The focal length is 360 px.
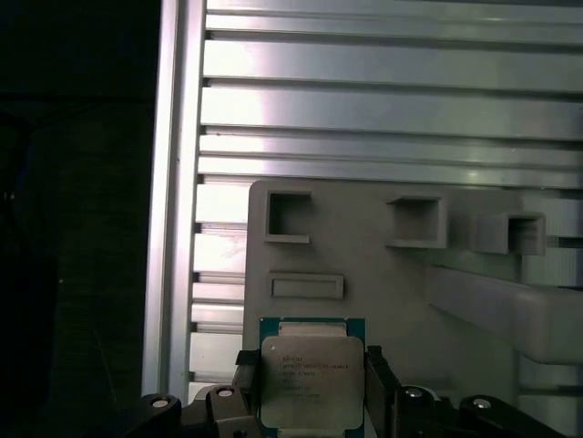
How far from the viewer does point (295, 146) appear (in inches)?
11.63

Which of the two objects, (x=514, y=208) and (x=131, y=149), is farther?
(x=131, y=149)

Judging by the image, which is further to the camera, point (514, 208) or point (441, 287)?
point (514, 208)

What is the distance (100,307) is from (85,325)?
0.074 metres

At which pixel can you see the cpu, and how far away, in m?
(311, 370), 0.149 m

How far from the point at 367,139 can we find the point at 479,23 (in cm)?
13.5

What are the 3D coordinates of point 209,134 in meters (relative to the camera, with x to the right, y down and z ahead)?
(-0.067, -0.073, 0.298)

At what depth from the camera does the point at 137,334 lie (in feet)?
3.662

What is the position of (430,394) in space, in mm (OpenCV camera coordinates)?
(43, 53, 111)

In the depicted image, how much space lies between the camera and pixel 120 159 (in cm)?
113.3

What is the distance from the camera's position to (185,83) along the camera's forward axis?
29.7cm

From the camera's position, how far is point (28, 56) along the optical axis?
1130 mm

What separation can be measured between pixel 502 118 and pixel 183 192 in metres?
0.268

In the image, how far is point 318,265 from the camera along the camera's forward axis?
0.933 ft

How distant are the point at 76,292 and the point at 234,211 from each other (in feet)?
3.465

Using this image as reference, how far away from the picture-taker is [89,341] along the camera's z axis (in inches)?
43.81

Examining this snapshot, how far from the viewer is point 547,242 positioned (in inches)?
11.49
